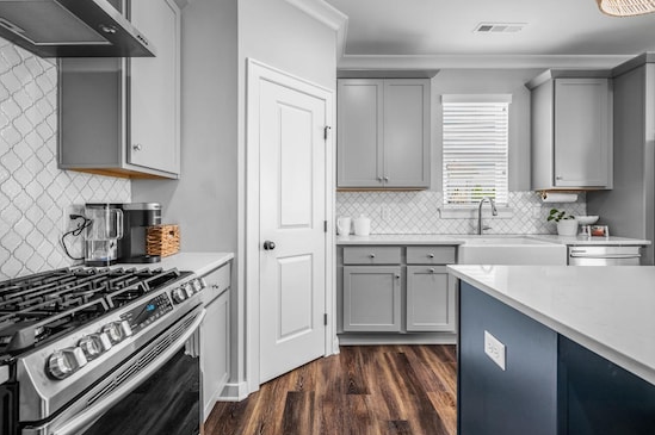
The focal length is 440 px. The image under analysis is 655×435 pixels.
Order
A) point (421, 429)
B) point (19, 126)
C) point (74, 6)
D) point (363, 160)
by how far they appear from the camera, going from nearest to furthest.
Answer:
point (74, 6) < point (19, 126) < point (421, 429) < point (363, 160)

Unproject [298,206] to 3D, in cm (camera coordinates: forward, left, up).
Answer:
(312, 20, 8)

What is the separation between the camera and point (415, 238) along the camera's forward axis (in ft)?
12.6

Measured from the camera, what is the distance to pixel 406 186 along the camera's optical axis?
4036mm

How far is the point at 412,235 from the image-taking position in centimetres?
425

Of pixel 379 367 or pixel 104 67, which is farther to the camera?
pixel 379 367

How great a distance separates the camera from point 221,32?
105 inches

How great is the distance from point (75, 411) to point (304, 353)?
7.64 feet

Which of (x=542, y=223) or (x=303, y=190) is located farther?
(x=542, y=223)

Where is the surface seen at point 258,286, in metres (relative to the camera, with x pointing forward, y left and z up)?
(2.82, 0.44, -0.44)

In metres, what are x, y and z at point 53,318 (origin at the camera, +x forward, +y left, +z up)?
(1.04, 0.65, -0.24)

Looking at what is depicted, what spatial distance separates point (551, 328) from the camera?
3.63ft

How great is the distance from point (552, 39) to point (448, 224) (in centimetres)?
194

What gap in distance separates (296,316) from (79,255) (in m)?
1.48

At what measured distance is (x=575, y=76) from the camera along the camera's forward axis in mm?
3963

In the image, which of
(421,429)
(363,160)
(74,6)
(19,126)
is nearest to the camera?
(74,6)

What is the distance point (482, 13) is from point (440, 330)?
260 cm

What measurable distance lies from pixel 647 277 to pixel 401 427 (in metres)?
1.39

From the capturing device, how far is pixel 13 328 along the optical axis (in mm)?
943

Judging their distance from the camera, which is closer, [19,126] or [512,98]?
[19,126]

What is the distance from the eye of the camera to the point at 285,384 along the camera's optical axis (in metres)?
2.91

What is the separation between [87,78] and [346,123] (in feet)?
7.69

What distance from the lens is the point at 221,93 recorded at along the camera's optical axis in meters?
2.68
